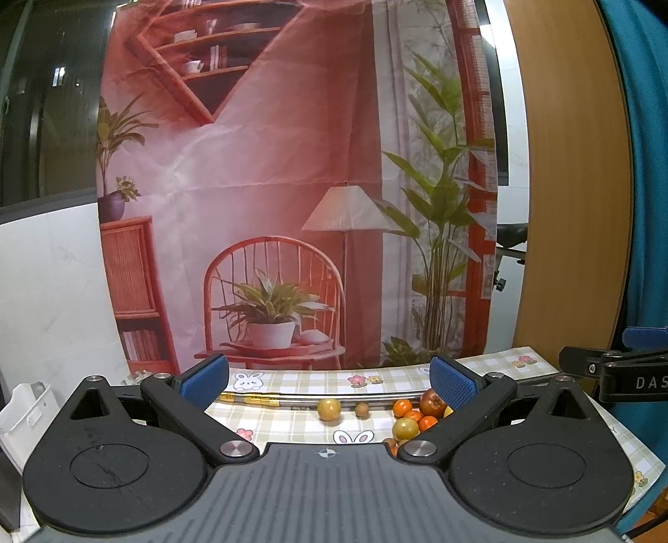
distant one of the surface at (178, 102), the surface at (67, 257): The surface at (67, 257).
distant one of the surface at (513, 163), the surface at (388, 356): The surface at (513, 163).
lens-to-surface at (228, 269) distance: 0.848m.
